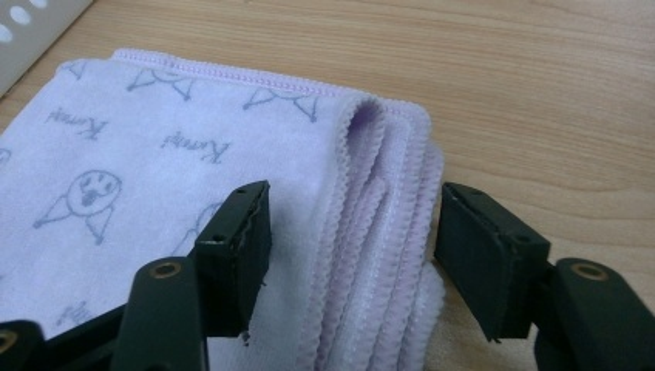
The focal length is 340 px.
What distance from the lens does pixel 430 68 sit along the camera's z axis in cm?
14.7

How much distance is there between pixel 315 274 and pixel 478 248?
40 millimetres

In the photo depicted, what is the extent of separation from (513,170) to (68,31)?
10.58 inches

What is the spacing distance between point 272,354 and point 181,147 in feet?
0.246

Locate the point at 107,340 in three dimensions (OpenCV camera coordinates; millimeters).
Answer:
(-40, 28, 60)

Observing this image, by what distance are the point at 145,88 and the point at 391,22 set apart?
0.117 meters

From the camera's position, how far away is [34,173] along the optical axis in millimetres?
120

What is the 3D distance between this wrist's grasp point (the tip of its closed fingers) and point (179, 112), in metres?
0.073

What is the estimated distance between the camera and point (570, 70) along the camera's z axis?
13.4 centimetres

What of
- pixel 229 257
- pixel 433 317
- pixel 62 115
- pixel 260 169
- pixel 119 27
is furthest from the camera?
pixel 119 27

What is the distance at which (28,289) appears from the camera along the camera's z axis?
0.101 meters

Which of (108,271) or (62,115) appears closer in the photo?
(108,271)

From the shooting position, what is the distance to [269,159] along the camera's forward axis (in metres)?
0.107

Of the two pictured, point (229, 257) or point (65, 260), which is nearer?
point (229, 257)

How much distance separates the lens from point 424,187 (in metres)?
0.099

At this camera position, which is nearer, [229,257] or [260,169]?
[229,257]

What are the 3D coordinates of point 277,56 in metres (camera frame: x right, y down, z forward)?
(-0.025, -0.065, 0.168)

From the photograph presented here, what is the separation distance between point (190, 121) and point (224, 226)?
6.9 cm

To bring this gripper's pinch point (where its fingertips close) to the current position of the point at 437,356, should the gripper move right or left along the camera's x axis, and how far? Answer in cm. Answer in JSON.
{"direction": "right", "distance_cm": 2.3}

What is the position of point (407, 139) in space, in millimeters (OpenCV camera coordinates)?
(23, -13, 98)

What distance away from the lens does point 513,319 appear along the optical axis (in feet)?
0.225

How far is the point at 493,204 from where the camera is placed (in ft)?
0.265

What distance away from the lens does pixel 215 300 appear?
65mm

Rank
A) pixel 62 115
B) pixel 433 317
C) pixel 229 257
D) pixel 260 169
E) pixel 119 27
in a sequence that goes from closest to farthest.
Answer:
pixel 229 257
pixel 433 317
pixel 260 169
pixel 62 115
pixel 119 27

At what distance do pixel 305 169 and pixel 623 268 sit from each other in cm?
9.8

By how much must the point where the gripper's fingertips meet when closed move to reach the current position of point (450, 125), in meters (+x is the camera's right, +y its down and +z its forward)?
(0.039, -0.030, 0.019)

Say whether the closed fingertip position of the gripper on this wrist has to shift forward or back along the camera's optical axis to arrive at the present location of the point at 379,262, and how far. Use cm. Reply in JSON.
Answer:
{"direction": "back", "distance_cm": 2.3}
